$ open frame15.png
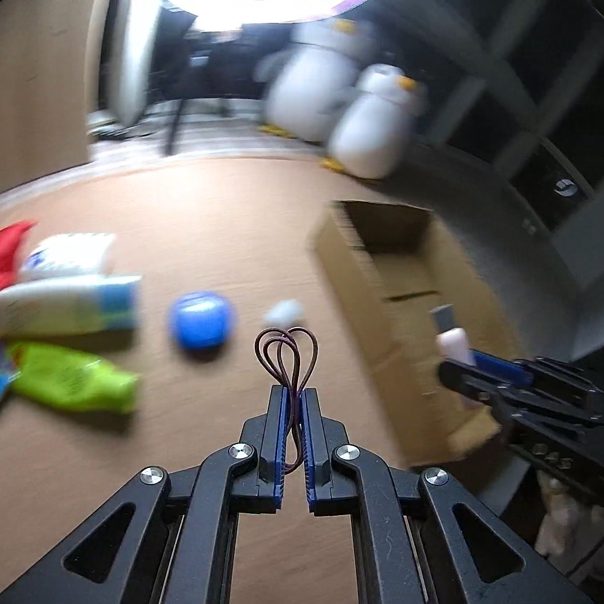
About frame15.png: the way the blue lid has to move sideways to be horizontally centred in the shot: right.
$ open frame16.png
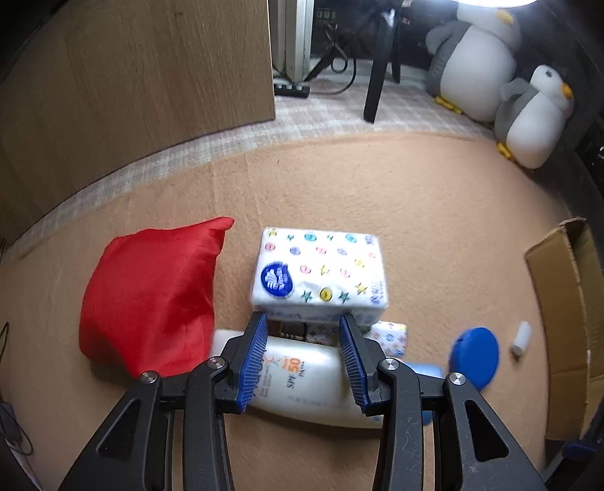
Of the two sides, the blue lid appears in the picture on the right.
